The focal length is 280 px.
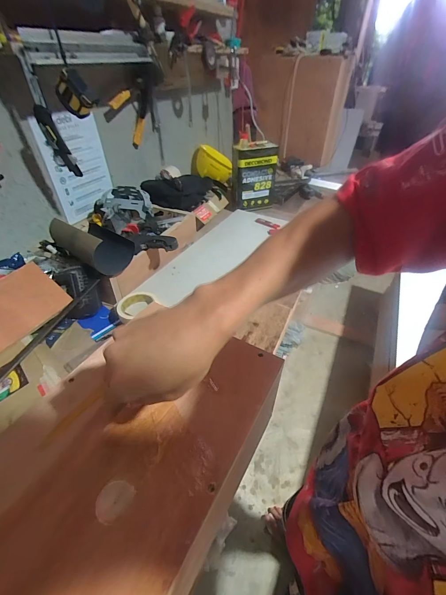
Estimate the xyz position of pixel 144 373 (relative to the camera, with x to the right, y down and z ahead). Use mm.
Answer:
(-66, 64, 232)

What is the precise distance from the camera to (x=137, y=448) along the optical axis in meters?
0.314

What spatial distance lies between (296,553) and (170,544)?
0.898ft

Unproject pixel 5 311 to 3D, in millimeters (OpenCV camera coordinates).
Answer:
(-451, 29, 571)

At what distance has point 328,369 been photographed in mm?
1542

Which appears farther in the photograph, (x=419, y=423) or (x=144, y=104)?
(x=144, y=104)

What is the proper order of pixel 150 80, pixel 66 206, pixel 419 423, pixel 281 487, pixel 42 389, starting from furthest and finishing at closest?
pixel 281 487 > pixel 150 80 > pixel 66 206 > pixel 42 389 > pixel 419 423

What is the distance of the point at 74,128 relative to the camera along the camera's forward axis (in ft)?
2.720

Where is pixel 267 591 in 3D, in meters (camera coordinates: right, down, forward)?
(0.149, 0.978, 0.918)

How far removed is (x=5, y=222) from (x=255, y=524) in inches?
51.50

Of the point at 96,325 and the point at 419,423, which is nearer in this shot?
the point at 419,423

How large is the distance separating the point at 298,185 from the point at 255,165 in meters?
0.374

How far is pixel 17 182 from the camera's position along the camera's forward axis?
0.739m

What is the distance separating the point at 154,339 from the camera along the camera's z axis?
239mm

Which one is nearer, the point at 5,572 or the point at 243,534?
the point at 5,572

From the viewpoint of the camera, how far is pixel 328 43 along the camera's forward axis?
1.526 metres

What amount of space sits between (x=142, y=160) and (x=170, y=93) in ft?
1.005

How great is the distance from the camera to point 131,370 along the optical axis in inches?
9.14

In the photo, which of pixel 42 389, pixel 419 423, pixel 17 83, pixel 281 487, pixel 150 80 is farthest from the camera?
pixel 281 487

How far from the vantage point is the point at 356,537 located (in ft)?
0.998

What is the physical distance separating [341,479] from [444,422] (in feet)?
0.705

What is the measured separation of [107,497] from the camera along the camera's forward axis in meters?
0.279

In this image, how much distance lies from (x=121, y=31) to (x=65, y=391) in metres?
0.981
